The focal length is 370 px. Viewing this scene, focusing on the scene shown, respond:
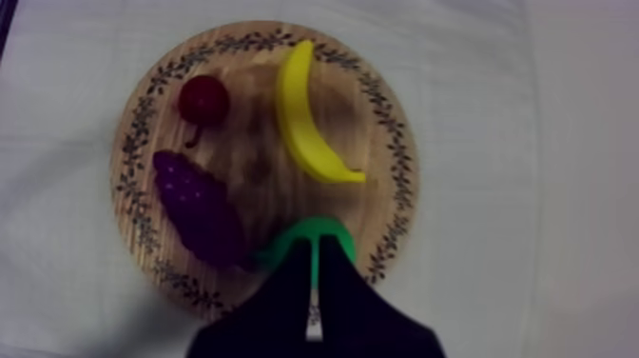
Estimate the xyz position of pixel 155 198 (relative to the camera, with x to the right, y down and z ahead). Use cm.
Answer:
(-15.8, 1.7, 30.8)

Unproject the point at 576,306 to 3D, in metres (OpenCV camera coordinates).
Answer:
(0.322, 0.164, 0.384)

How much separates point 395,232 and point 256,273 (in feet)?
0.473

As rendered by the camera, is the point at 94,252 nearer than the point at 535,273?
Yes

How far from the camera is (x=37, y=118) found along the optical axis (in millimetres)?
275

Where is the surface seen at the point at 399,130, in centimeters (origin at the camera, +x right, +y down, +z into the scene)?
(7.3, -5.1, 37.8)

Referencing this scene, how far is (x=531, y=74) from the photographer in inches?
17.86

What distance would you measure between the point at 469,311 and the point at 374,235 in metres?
0.171

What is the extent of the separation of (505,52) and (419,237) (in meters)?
0.278

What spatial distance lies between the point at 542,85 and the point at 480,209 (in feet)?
0.697

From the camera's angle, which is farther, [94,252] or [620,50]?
[620,50]

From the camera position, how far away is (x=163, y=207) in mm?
310

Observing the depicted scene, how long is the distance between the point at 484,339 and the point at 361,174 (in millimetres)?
279

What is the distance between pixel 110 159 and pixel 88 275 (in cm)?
11.4

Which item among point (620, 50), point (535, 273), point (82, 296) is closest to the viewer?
point (82, 296)

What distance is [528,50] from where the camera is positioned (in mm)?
455

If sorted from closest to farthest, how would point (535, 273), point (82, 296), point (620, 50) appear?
point (82, 296) < point (620, 50) < point (535, 273)

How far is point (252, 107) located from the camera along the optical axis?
34.4 cm

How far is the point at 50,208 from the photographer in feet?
0.916

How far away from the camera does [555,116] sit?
0.435 m

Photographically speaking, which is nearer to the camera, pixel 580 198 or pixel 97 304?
pixel 97 304

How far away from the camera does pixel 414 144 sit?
38.1 centimetres

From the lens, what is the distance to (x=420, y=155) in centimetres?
39.4
